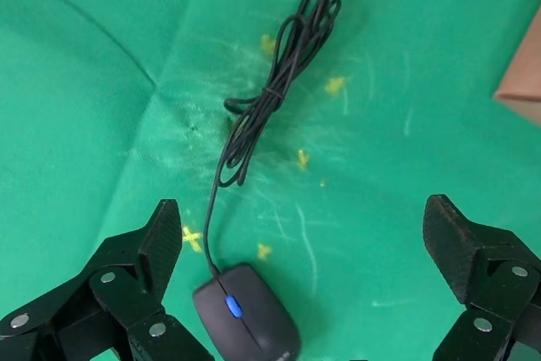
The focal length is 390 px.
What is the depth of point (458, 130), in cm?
32.4
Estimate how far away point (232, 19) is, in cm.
25.1
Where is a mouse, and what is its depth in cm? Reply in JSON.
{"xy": [246, 318], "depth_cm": 30.6}
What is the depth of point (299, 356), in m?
0.354
